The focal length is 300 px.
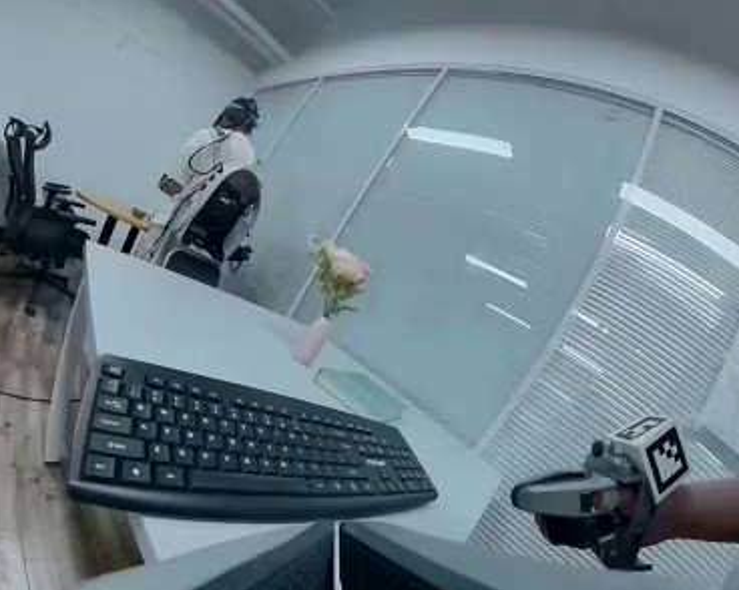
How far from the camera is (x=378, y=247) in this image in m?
1.472

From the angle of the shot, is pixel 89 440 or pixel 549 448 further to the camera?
pixel 549 448

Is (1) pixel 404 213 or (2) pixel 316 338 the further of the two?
(1) pixel 404 213

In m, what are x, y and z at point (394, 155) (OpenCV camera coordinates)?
(0.137, -0.742, 1.630)

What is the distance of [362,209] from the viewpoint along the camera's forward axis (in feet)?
5.245

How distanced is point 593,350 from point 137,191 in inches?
143.79

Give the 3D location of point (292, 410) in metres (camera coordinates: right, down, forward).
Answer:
(-0.095, 0.140, 0.346)

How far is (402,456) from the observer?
0.421 m

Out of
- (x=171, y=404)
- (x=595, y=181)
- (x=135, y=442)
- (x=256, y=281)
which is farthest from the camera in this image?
(x=256, y=281)

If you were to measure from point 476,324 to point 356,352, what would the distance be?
52.7cm

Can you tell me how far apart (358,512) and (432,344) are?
947mm

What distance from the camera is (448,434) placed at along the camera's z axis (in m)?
0.962

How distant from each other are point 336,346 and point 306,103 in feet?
6.587

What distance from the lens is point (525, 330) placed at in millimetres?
1039

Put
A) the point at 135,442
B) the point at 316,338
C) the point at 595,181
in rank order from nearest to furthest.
the point at 135,442 < the point at 316,338 < the point at 595,181

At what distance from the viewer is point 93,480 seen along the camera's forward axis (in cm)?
12.4

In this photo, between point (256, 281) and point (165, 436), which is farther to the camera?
point (256, 281)

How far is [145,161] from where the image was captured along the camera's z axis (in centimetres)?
256.4

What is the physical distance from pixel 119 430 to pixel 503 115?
178.7 cm

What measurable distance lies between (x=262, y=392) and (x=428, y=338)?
0.942 meters

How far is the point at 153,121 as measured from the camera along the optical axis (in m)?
2.509

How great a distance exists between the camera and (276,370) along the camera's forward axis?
0.589 m

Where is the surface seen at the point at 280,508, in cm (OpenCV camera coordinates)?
(-7.5, 17.9, 20.7)
